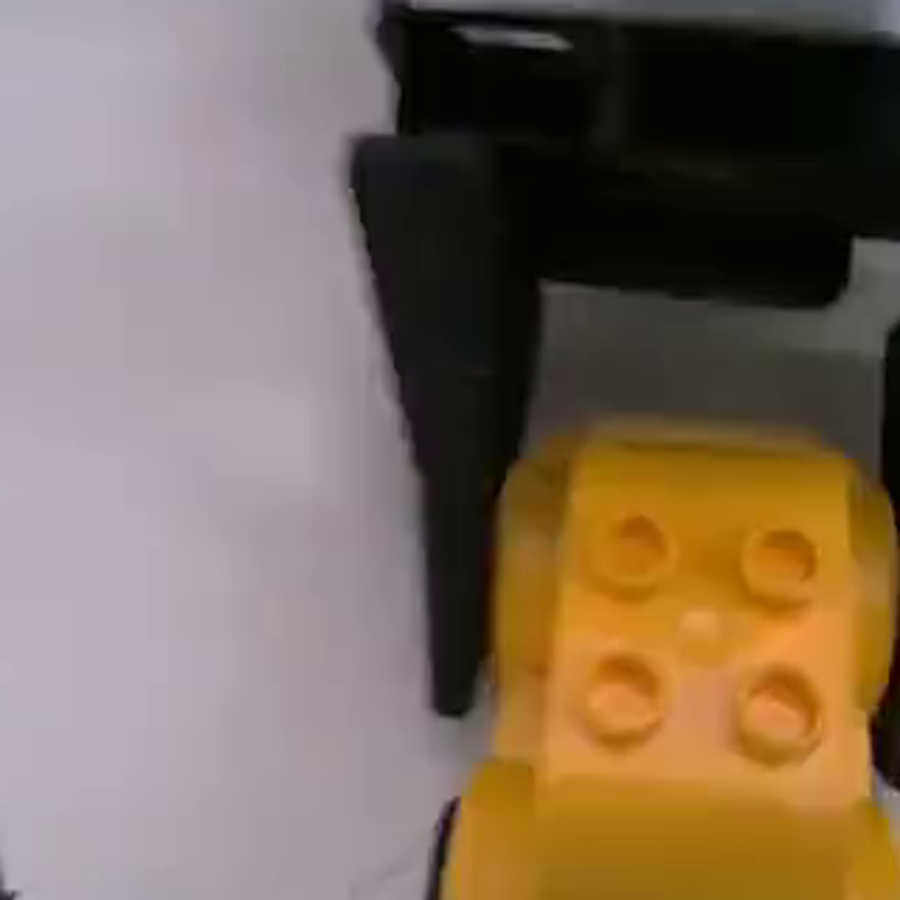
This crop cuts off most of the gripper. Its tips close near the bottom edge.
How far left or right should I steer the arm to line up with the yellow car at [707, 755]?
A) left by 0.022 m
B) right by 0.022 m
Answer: B)
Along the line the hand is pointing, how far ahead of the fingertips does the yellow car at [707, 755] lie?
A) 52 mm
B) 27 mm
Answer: B)
